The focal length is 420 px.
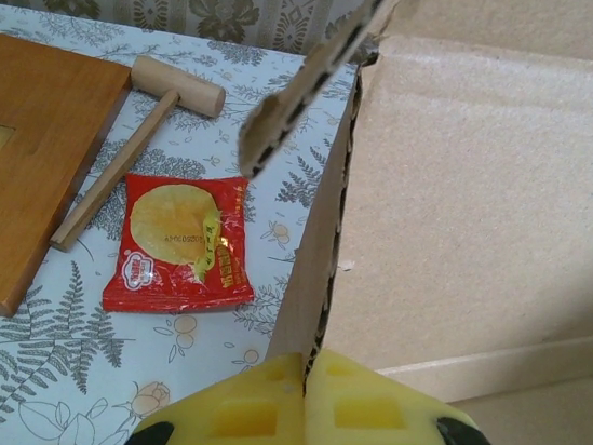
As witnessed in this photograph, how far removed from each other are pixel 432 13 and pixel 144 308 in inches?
8.44

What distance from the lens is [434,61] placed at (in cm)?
8.9

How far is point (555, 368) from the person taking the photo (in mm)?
270

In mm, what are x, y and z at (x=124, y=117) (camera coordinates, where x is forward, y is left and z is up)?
(329, 135, 83)

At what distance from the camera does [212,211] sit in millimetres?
283

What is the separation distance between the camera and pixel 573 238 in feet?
0.551

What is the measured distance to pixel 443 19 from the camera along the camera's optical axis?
0.083 m

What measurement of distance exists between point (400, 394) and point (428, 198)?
0.068 meters

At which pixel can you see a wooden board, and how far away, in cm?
(13, 165), 25.8 cm

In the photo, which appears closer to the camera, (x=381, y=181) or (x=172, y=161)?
(x=381, y=181)

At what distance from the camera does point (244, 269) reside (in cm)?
27.0

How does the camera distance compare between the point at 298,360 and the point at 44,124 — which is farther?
the point at 44,124

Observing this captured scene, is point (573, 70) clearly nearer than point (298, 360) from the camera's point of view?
No

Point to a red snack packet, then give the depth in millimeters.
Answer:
(177, 242), 259 millimeters

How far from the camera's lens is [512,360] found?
241mm

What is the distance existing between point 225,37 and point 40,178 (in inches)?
10.23

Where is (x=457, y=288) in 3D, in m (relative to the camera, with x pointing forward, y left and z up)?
(0.169, -0.065, -0.027)

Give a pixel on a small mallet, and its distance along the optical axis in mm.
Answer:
(144, 133), 304 mm

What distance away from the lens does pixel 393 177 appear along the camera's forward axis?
0.372 ft

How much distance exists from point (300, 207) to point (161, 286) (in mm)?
123
